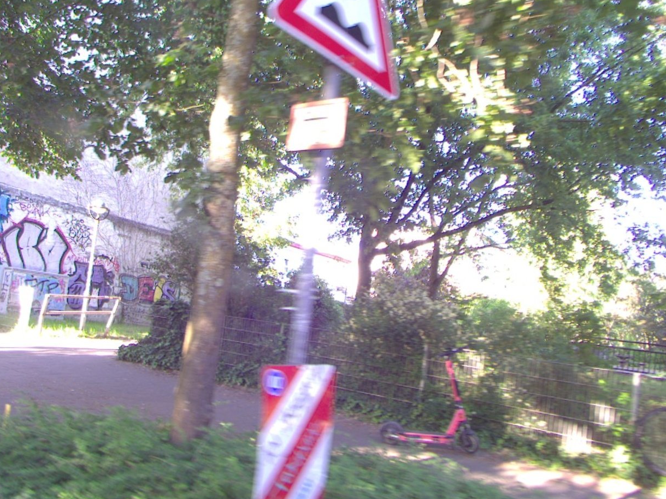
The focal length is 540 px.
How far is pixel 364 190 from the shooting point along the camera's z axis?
3880 mm

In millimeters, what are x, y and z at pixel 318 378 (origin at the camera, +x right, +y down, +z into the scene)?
(-232, 2027, 8671)

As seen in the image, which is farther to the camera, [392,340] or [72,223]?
[72,223]

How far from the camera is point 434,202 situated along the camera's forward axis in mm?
14543

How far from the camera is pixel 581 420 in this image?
6957mm

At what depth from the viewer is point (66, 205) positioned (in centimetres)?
1896

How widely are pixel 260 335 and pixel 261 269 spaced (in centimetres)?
121

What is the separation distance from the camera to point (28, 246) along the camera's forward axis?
1776 cm

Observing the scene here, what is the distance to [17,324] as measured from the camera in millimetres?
14145

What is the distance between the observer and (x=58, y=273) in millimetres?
18658

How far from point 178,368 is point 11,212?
11155 millimetres

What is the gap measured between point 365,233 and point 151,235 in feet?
36.0

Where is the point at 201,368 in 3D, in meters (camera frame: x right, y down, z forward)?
(-2.36, 2.07, 9.50)

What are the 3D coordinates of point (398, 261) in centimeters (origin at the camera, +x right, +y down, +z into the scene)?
(168, 31, 1400)

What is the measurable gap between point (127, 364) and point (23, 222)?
10180 mm

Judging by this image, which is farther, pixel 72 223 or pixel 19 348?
pixel 72 223

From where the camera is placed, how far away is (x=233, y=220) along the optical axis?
12.6 ft

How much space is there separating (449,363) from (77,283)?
660 inches

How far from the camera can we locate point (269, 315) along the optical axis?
10.1 metres

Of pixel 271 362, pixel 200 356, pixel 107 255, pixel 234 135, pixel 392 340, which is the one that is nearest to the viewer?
pixel 234 135

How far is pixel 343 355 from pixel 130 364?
15.3ft

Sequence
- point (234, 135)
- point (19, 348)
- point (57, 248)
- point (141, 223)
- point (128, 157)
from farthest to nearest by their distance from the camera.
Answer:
point (141, 223)
point (57, 248)
point (19, 348)
point (128, 157)
point (234, 135)

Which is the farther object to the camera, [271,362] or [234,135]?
[271,362]
